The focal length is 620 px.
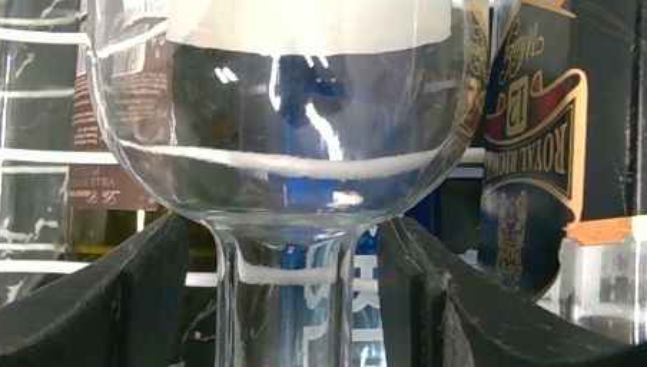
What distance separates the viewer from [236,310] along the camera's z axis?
132 mm

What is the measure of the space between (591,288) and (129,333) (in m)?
0.077

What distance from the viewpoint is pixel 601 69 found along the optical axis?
4.01 inches

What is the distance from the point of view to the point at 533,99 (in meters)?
0.119

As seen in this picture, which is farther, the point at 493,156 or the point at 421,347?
the point at 493,156

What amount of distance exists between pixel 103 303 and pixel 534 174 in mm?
79

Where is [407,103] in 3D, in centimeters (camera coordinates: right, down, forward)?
(1.5, -1.5, 11.3)

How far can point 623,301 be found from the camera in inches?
3.86

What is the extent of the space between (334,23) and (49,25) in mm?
281

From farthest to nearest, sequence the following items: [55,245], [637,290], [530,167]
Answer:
[55,245] → [530,167] → [637,290]

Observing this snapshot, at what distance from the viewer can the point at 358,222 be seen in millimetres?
121

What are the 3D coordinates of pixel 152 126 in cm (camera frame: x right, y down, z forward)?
(-3.2, -1.1, 11.5)

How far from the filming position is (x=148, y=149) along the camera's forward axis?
11.7 centimetres

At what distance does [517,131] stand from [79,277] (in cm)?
8.8

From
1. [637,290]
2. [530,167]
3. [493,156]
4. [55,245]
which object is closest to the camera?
[637,290]

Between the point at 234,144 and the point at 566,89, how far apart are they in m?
0.058

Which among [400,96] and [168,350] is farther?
[168,350]

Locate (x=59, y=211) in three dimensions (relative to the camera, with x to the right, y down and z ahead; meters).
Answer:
(-0.134, 0.014, 0.313)

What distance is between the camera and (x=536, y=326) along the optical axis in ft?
0.266

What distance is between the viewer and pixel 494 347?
70 millimetres

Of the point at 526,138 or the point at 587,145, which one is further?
the point at 526,138

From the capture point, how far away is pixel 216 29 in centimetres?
10.7
